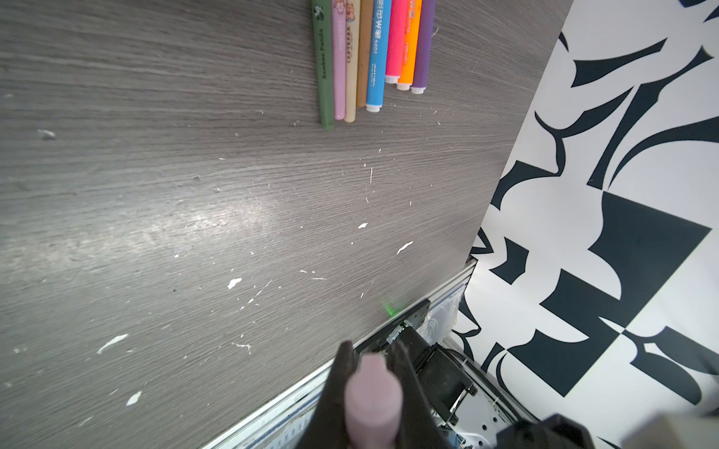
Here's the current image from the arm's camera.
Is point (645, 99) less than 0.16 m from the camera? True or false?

false

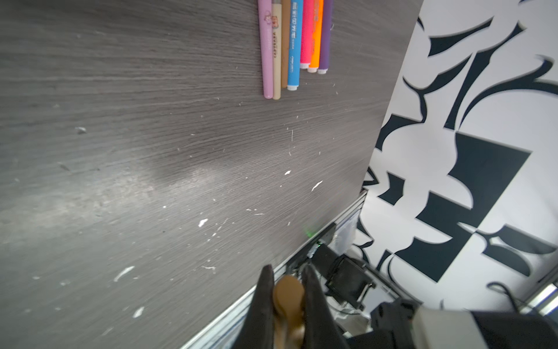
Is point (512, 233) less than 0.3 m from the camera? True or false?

false

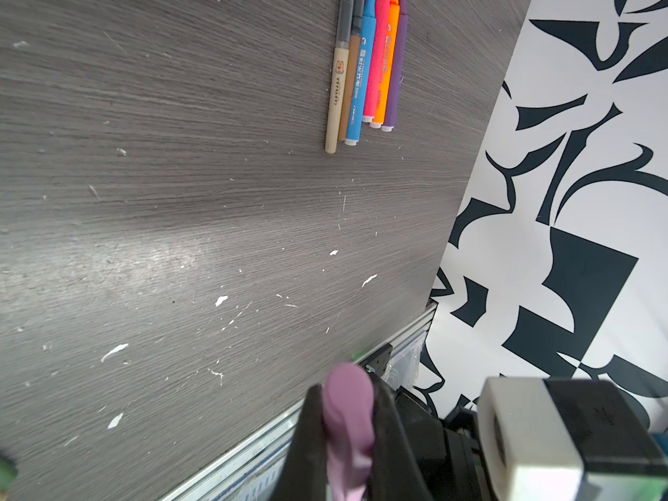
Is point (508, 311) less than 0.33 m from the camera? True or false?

false

